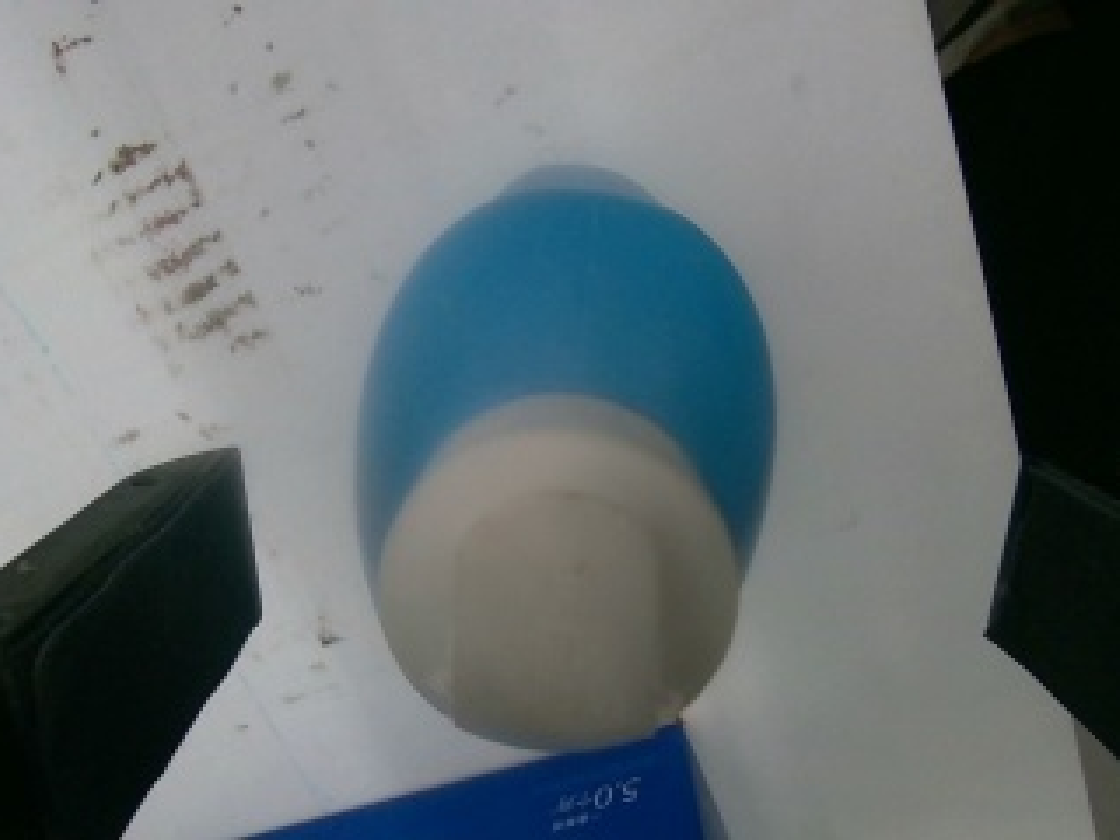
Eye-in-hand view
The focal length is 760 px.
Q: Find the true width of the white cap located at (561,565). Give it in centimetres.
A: I'd estimate 3.0cm.
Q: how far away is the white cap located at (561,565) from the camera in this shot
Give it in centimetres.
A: The camera is 5.6cm from the white cap located at (561,565).
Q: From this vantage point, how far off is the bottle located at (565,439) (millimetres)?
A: Depth: 64mm.
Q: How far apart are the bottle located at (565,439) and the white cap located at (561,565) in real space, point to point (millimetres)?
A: roughly 12mm
